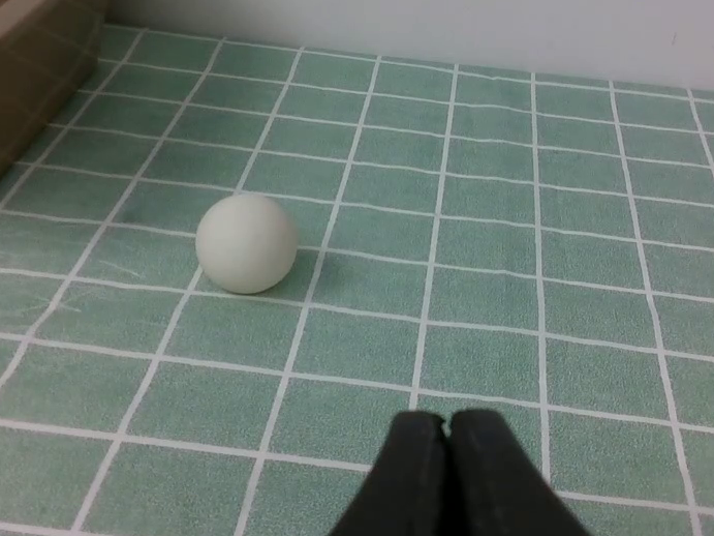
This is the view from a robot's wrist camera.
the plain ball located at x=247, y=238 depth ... 36.3 cm
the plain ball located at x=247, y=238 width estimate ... 4.1 cm
